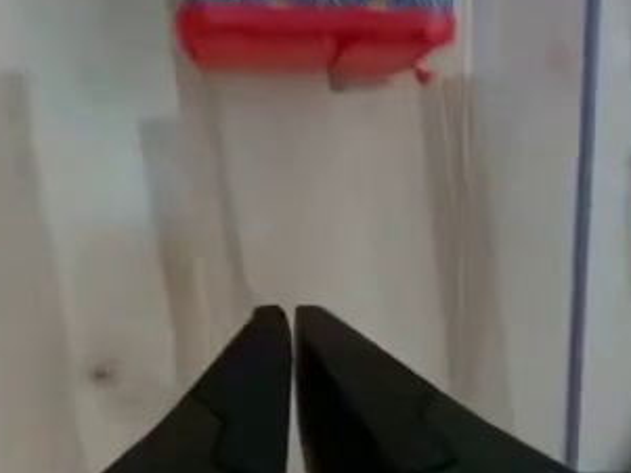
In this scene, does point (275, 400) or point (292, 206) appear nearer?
point (275, 400)

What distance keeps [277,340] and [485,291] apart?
124 mm

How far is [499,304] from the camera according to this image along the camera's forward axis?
0.680 feet

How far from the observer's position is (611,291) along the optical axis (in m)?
0.210

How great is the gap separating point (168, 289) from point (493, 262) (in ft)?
0.312

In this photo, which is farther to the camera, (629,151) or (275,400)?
(629,151)

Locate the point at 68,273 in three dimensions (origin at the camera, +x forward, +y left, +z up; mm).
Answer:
(195, 73, -11)

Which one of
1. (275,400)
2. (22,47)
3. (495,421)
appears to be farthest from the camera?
(495,421)

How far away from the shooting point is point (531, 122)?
0.205 metres

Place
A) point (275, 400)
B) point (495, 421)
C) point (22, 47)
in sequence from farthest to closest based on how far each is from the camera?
point (495, 421) > point (22, 47) > point (275, 400)

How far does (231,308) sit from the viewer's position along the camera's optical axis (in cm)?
20.0

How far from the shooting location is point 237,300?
0.200m

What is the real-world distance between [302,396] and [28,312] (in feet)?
0.413

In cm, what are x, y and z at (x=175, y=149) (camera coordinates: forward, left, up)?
(19.5, 4.1, 2.5)

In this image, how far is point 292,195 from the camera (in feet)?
0.654

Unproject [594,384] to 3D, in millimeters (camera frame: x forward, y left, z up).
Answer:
(211, -81, -44)

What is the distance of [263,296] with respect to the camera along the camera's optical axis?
0.200 metres

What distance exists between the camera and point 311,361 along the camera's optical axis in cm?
9.5

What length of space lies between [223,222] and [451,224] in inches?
2.62

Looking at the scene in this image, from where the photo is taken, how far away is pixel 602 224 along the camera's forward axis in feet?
0.684

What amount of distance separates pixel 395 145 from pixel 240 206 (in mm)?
48

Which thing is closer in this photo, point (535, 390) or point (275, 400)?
point (275, 400)

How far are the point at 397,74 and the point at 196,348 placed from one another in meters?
0.099
